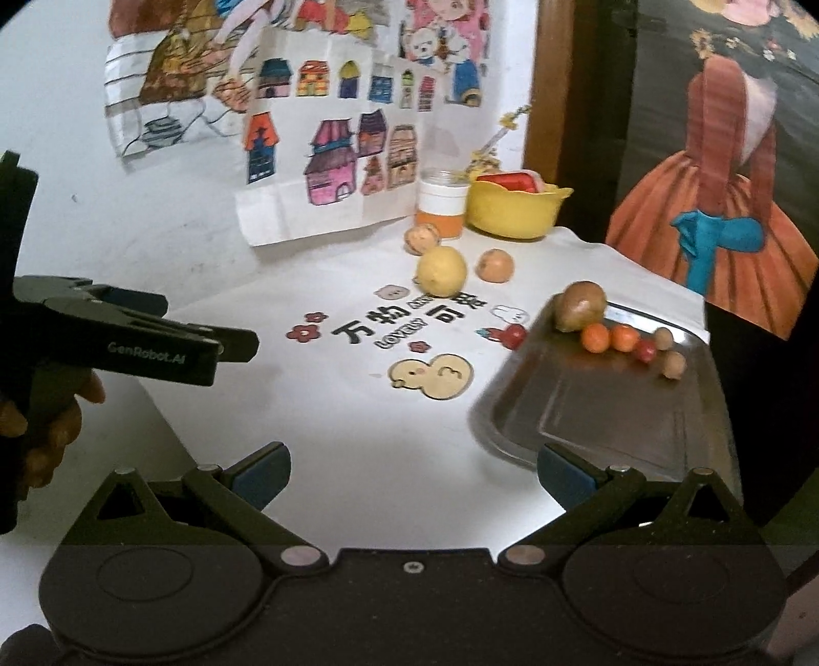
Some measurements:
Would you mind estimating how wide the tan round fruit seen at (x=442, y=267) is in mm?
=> 54 millimetres
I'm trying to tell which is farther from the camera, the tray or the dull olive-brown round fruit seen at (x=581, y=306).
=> The dull olive-brown round fruit
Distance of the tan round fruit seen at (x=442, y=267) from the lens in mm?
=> 398 millimetres
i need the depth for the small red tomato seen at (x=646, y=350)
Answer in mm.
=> 331 millimetres
